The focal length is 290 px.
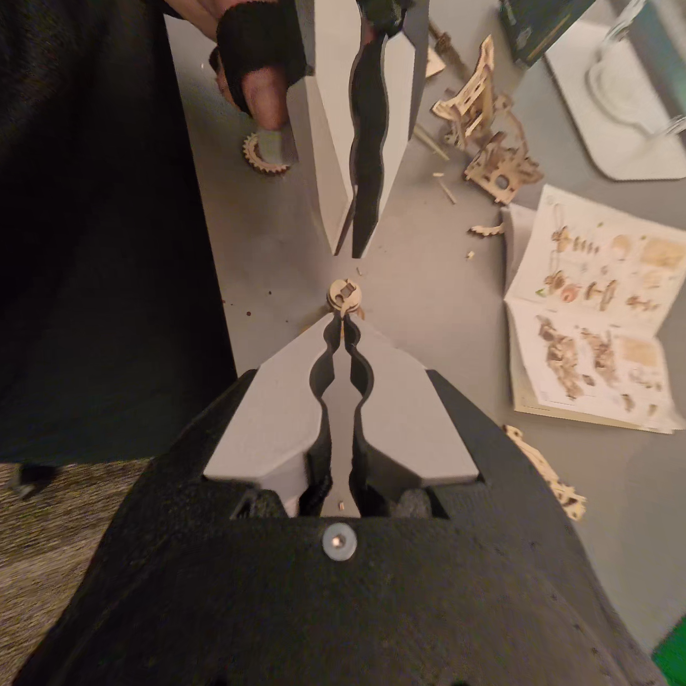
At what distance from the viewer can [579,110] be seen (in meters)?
0.317

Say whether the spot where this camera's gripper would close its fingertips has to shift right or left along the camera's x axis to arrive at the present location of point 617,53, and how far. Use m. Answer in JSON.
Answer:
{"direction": "right", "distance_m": 0.344}

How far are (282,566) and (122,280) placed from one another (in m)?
0.204

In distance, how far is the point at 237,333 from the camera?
0.174 metres

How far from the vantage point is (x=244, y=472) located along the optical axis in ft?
0.211

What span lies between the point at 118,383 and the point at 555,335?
322 mm

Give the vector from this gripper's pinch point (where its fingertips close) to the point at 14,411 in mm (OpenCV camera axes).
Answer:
(-200, 56, 22)

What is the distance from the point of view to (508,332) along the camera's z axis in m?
0.227

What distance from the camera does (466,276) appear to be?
22.9 cm

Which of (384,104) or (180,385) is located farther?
(180,385)

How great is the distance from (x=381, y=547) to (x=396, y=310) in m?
0.170

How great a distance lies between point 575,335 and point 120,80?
0.382 metres

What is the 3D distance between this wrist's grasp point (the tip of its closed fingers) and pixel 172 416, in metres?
0.165

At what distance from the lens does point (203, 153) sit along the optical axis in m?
0.195

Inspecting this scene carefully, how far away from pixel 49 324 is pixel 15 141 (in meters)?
0.094

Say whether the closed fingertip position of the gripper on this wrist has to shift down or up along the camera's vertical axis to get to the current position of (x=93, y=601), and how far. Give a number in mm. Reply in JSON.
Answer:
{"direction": "down", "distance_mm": 56}

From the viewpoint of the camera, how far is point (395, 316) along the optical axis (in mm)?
205

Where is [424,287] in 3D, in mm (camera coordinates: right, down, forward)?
(61, -41, 216)

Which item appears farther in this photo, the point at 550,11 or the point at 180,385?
the point at 550,11

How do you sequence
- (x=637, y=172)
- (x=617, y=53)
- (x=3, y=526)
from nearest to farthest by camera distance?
(x=637, y=172) < (x=617, y=53) < (x=3, y=526)

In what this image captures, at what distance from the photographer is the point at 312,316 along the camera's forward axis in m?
0.189

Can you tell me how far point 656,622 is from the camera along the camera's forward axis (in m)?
0.200

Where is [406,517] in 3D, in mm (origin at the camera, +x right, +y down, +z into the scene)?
(12, 32, 53)

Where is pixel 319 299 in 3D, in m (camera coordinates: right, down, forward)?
(-0.016, -0.029, 0.192)

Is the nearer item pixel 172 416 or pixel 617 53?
pixel 172 416

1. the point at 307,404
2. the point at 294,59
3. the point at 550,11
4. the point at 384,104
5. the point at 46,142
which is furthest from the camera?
the point at 550,11

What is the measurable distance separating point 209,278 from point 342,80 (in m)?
0.138
